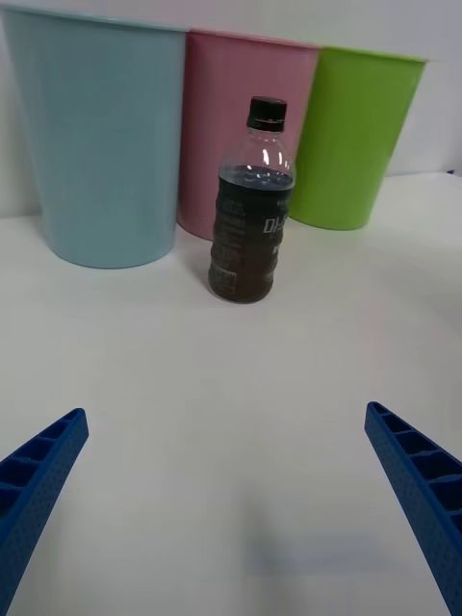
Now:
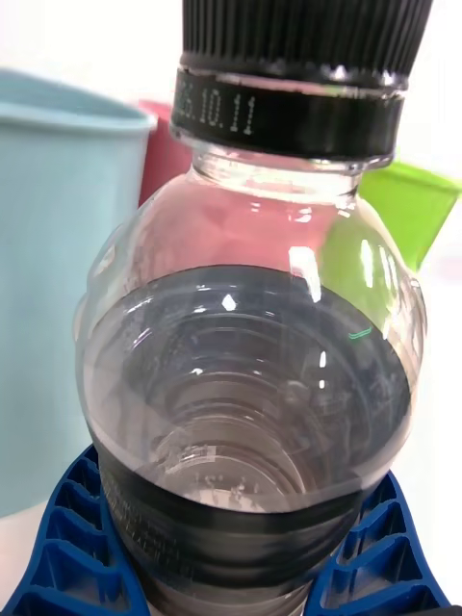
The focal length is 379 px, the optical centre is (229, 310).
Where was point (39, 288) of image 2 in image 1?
[138, 111]
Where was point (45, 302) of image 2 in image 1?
[140, 120]
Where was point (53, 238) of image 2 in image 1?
[142, 81]
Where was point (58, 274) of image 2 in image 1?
[145, 104]
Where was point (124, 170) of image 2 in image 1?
[173, 45]
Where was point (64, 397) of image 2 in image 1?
[152, 189]
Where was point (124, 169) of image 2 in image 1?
[173, 44]
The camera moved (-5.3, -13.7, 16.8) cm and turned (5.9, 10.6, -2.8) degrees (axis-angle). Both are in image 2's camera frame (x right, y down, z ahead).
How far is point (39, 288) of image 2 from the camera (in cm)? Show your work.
Same point in image 1: (138, 111)
Lens distortion: small
Without the rotation = (138, 111) rotated by (-5.9, -10.6, 2.8) degrees = (75, 142)
Parallax in y = 142 - 288 = -146 px
Pixels from centre = 142 - 310 = -168 px
Depth = (focal length * move down - pixels from centre * move ahead) / parallax = (379 * (-13.7) - (-168) * 16.8) / (-146) = (-5192.3 - (-2822.4)) / (-146) = -2369.9 / (-146) = 16.2 cm
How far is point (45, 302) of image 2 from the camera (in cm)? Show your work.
Same point in image 1: (140, 120)
Lens distortion: small
Without the rotation = (140, 120) rotated by (-5.9, -10.6, 2.8) degrees = (77, 151)
Parallax in y = 151 - 302 = -151 px
Pixels from centre = 151 - 310 = -159 px
Depth = (focal length * move down - pixels from centre * move ahead) / parallax = (379 * (-13.7) - (-159) * 16.8) / (-151) = (-5192.3 - (-2671.2)) / (-151) = -2521.1 / (-151) = 16.7 cm
